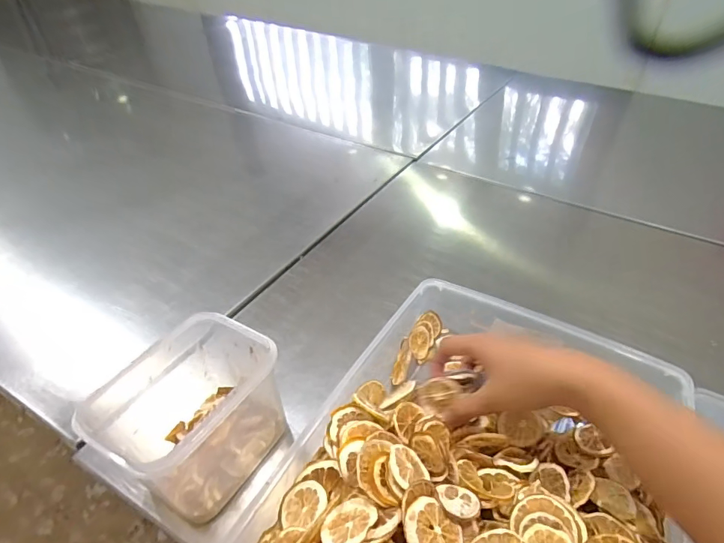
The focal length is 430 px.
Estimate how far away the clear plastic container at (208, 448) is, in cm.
36.9
